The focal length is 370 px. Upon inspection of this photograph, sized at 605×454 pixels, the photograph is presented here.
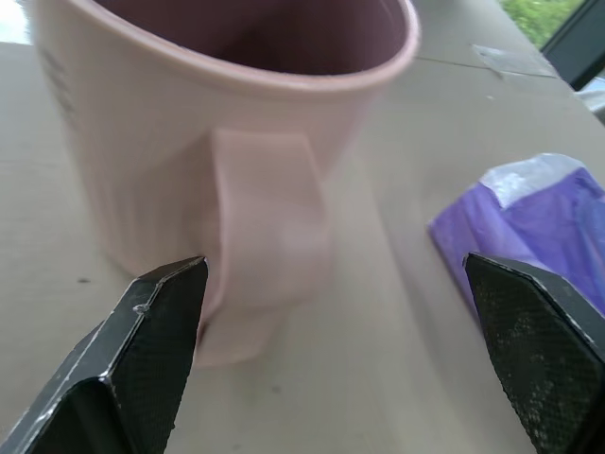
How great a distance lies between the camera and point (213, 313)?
0.086 metres

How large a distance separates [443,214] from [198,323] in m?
0.161

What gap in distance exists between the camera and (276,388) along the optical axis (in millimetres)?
137

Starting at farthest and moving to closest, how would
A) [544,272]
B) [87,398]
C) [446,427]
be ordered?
[446,427]
[544,272]
[87,398]

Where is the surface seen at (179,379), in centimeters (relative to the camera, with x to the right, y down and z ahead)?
(-2.4, 3.1, 7.6)

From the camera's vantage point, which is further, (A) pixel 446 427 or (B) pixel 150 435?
(A) pixel 446 427

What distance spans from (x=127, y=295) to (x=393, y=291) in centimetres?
14.2

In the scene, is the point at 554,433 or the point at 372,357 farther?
the point at 372,357

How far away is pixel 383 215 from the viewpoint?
21.1cm

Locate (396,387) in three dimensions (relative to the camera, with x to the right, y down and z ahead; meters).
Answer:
(0.042, 0.069, 0.159)

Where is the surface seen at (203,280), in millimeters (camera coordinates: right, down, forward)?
(-21, 12, 83)

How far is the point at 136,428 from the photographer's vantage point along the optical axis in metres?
0.061

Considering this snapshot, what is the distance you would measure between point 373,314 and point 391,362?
0.074 feet

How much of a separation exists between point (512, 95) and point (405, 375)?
0.319 metres

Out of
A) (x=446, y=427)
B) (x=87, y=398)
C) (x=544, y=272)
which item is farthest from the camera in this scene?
(x=446, y=427)

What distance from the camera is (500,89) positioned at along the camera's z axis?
35.6cm

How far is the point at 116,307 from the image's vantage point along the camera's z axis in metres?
0.069

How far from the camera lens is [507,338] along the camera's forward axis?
3.15 inches

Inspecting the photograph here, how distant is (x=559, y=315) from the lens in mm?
65

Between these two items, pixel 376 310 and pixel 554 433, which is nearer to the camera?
pixel 554 433

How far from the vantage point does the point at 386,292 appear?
0.607 ft

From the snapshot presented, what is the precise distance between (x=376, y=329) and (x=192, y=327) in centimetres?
11.0
